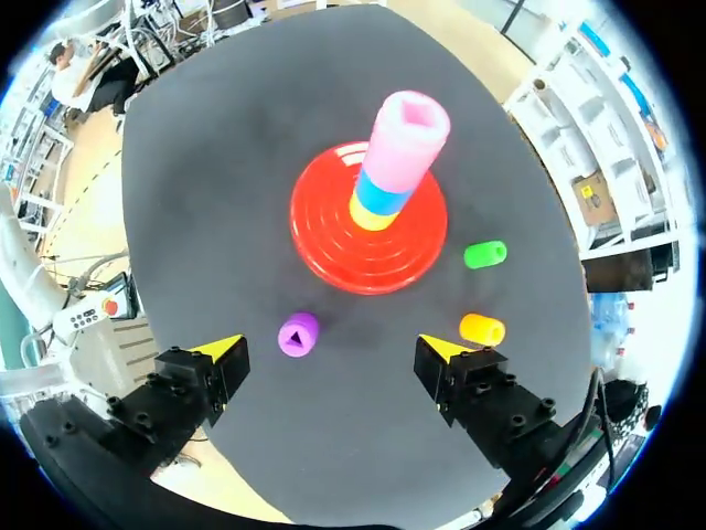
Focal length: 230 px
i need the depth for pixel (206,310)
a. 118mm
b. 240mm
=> b.
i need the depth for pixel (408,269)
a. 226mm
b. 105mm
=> a.
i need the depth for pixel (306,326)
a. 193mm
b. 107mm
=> a.
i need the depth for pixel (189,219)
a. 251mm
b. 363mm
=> a.
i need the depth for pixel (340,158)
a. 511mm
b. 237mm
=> b.
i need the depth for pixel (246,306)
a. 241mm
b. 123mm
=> a.
